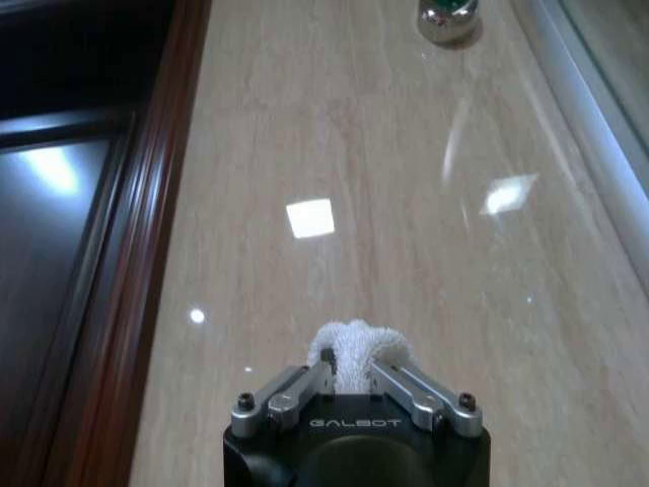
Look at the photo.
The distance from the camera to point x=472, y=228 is thirty-two centimetres.
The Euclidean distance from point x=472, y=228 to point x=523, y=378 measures eleven centimetres.
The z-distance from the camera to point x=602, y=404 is twenty-six centimetres.
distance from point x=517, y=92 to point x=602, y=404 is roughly twenty-seven centimetres
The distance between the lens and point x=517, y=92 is thirty-nine centimetres.
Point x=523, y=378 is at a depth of twenty-eight centimetres.
